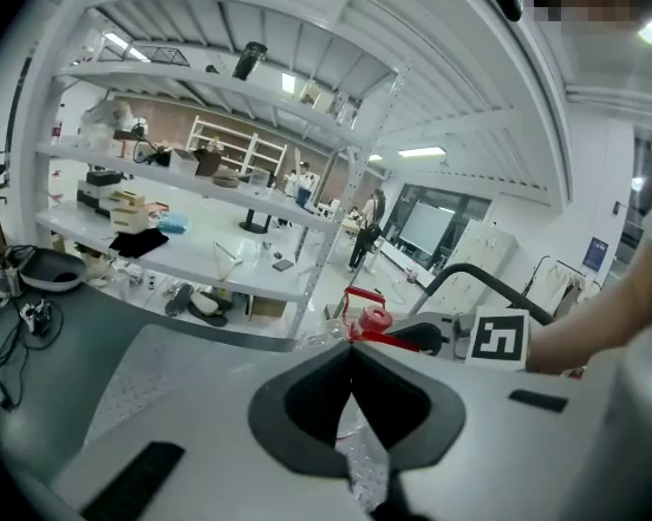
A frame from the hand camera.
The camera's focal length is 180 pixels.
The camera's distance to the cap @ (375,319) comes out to 0.30 metres.
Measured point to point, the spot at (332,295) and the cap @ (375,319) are 1.98 metres apart.
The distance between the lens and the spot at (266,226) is 3.38 metres.
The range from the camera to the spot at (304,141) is 1.10 metres.
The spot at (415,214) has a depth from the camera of 4.92 metres.
